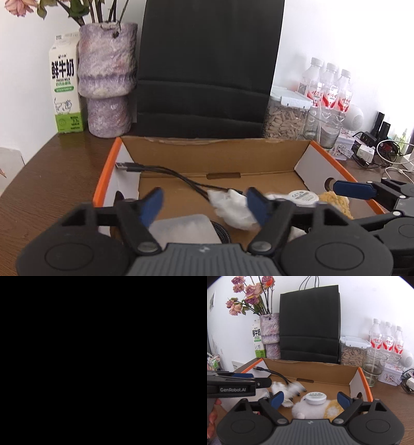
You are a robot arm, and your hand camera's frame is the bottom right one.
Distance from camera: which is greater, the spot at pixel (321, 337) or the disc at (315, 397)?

the spot at pixel (321, 337)

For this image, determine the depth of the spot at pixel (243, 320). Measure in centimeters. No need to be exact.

approximately 57 cm

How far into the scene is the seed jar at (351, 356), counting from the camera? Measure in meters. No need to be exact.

approximately 0.33 m

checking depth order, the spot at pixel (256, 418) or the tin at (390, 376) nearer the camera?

the spot at pixel (256, 418)

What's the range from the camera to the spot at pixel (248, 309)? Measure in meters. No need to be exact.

approximately 0.34 m

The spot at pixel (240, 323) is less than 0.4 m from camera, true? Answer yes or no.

no

